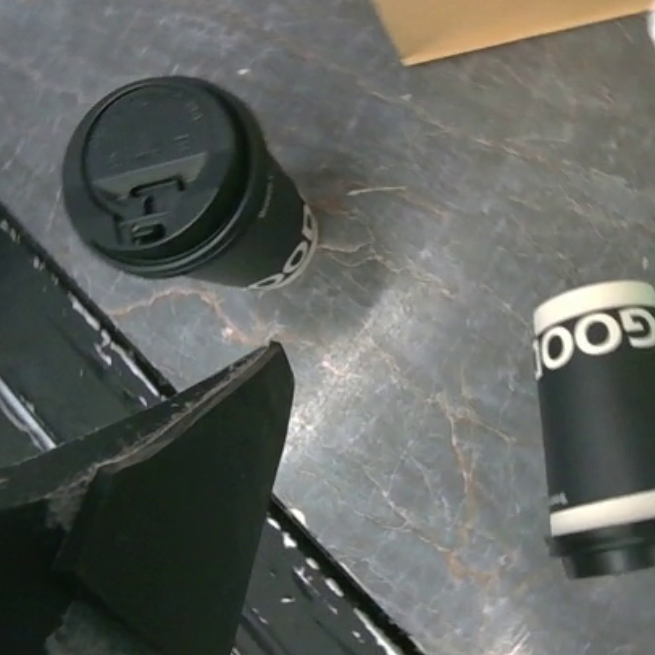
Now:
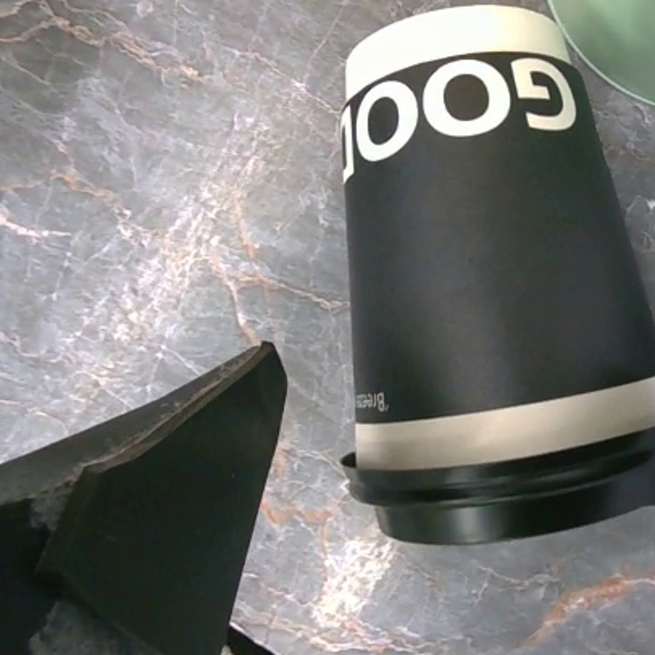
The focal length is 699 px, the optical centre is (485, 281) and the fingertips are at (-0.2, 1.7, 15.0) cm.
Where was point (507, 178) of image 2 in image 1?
[621, 374]
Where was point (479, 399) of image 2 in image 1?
[615, 490]
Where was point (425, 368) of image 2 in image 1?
[585, 478]
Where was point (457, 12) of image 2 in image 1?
[593, 288]
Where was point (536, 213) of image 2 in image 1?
[639, 396]
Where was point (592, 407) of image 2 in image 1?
out of view
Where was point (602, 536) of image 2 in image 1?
out of view
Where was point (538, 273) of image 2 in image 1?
[637, 428]
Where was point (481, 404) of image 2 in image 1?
[615, 492]
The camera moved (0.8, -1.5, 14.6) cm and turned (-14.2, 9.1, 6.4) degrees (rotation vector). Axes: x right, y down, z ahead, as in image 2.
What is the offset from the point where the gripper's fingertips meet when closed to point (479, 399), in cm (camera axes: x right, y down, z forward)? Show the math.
Match in image 1: (615, 490)
Lens distortion: small
Without the rotation = (615, 490) rotated by (14.2, -9.1, -6.4) degrees = (511, 300)
Disparity in y = 300 - 399 = -99 px
Pixels from centre = 300 - 281 = 19 px
Depth = (focal length × move down - pixels from centre × move ahead) / disparity = (699 × (-1.5) - 19 × 14.6) / (-99) = (-1048.5 - 277.4) / (-99) = -1325.9 / (-99) = 13.4 cm
Right of the camera = (x - centre x) × depth / focal length = (479 - 485) × 13.4 / 699 = -0.1 cm
Down from the camera = (y - centre y) × depth / focal length = (399 - 281) × 13.4 / 699 = 2.3 cm
From the fingertips = (right, down, depth) - fingertips = (-0.1, 2.3, 13.4) - (-0.2, 1.7, 15.0) = (0.1, 0.6, -1.6) cm
Would the fingertips close on that exact spot? yes
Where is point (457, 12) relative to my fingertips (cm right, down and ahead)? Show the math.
Match in image 1: (593, 288)
Lens distortion: small
Without the rotation = (593, 288) rotated by (14.2, -9.1, -6.4) degrees = (473, 106)
Disparity in y = 106 - 12 = 94 px
Pixels from centre = 106 - 281 = -175 px
Depth = (focal length × move down - pixels from centre × move ahead) / disparity = (699 × (-1.5) - (-175) × 14.6) / 94 = (-1048.5 - (-2555)) / 94 = 1506.5 / 94 = 16.0 cm
Right of the camera = (x - centre x) × depth / focal length = (457 - 485) × 16.0 / 699 = -0.6 cm
Down from the camera = (y - centre y) × depth / focal length = (12 - 281) × 16.0 / 699 = -6.2 cm
From the fingertips = (right, down, depth) - fingertips = (-0.6, -6.2, 16.0) - (-0.2, 1.7, 15.0) = (-0.4, -7.9, 1.0) cm
Would the fingertips close on that exact spot? no
